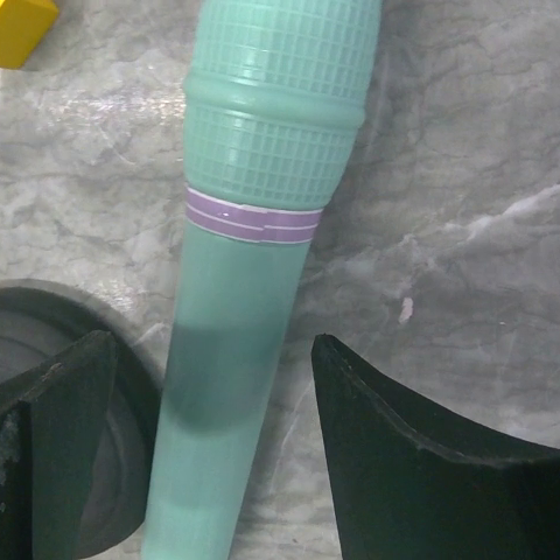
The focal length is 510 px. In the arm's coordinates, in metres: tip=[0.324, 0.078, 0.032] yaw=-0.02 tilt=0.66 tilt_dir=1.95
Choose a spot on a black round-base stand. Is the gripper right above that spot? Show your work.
Black round-base stand: at (8, 327)
Going straight down, the gripper lands at: (210, 341)
Offset right in the picture ≈ -0.078 m
Offset up in the picture ≈ -0.007 m (measured parallel to the ground, though from here the point appears above the landing spot)
Picture right, in the arm's axes = (cos(yaw), sin(yaw)) = (cos(-0.02), sin(-0.02)) = (1.000, -0.020)
Picture up, in the arm's axes = (-sin(yaw), cos(yaw)) = (0.020, 1.000)
Move = offset right × picture right + offset up × picture up = -0.078 × (1.000, -0.020) + (-0.007) × (0.020, 1.000) = (-0.078, -0.005) m
New position = tip + move = (0.324, 0.078) + (-0.078, -0.005) = (0.246, 0.073) m
Distance to move = √((-0.078)² + (-0.005)²) = 0.078 m
Lined up (within 0.02 m)? 0.078 ≥ 0.02, so no
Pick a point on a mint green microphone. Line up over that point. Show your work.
Mint green microphone: at (284, 51)
Going straight down, the gripper lands at: (210, 341)
Offset right in the picture ≈ 0.023 m
Offset up in the picture ≈ 0.075 m
Picture right, in the arm's axes = (cos(yaw), sin(yaw)) = (cos(-0.02), sin(-0.02)) = (1.000, -0.020)
Picture up, in the arm's axes = (-sin(yaw), cos(yaw)) = (0.020, 1.000)
Move = offset right × picture right + offset up × picture up = 0.023 × (1.000, -0.020) + 0.075 × (0.020, 1.000) = (0.025, 0.075) m
New position = tip + move = (0.324, 0.078) + (0.025, 0.075) = (0.349, 0.153) m
Distance to move = √(0.025² + 0.075²) = 0.079 m
Already lined up (within 0.02 m)? 0.079 ≥ 0.02, so no
